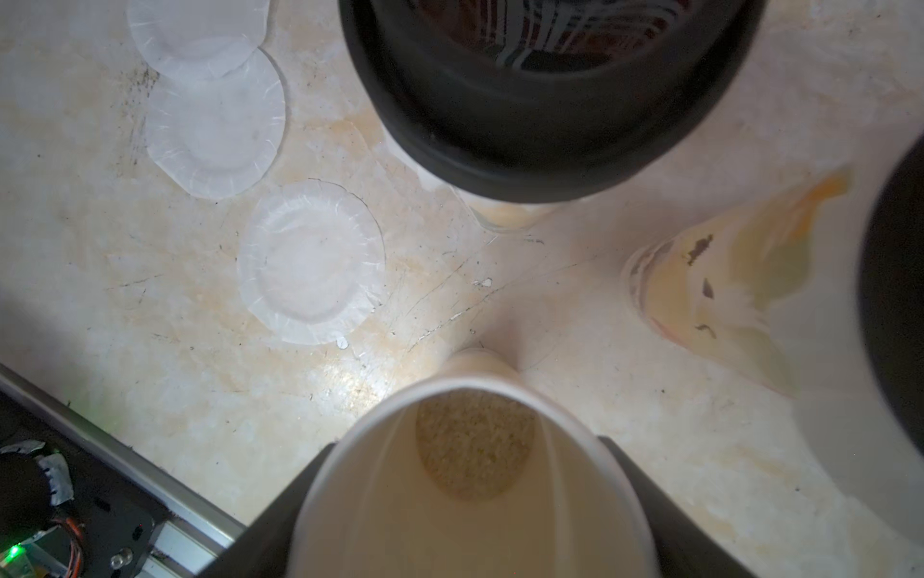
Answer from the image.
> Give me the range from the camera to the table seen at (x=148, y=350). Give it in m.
I'd estimate 0.257 m.
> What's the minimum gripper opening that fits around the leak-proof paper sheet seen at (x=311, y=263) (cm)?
11.9 cm or so.
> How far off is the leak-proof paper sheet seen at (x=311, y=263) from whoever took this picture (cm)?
It's about 24.9 cm away.
